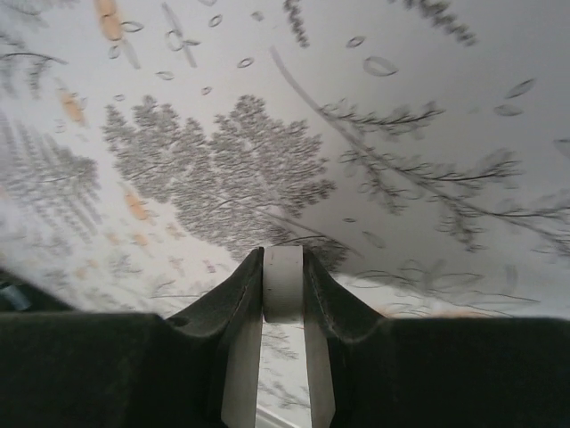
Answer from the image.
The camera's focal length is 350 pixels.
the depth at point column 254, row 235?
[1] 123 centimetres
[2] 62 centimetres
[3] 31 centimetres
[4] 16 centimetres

4

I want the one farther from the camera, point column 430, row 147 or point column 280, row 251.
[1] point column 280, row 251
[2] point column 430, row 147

1

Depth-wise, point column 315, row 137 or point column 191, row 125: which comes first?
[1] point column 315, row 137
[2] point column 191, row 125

1

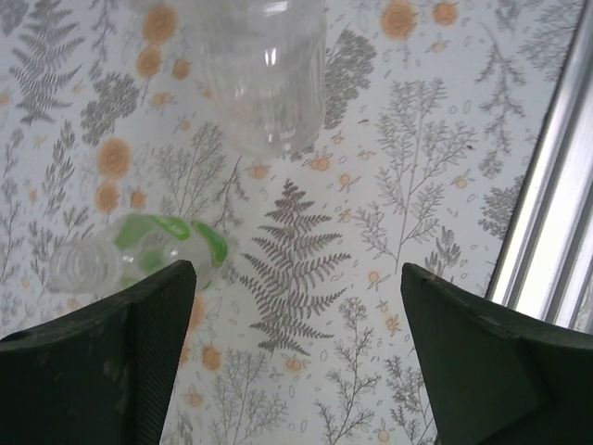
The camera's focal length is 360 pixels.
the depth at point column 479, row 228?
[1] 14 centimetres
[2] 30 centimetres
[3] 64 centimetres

2

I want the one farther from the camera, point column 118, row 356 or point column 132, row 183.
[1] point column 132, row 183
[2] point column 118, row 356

1

